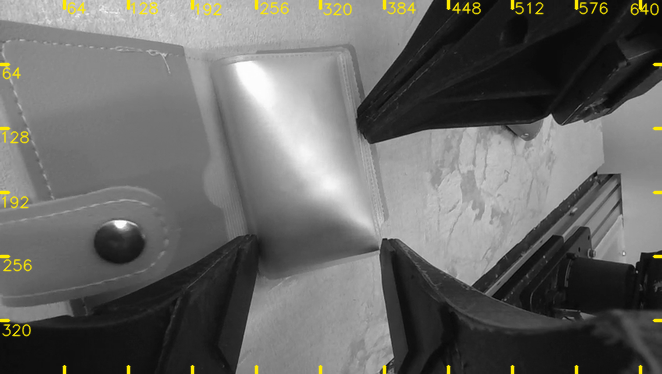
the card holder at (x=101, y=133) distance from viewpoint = 117 mm
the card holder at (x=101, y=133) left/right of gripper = Left
